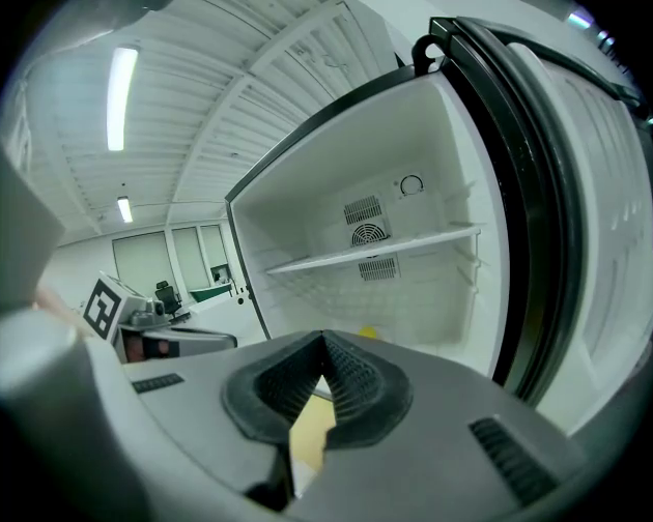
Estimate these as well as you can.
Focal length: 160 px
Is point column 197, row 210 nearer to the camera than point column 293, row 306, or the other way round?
It's point column 293, row 306.

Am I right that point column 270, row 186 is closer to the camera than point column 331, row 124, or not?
No

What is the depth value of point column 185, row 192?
It's roughly 224.7cm from the lens.

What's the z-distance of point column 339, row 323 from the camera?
Estimated at 46.9cm.

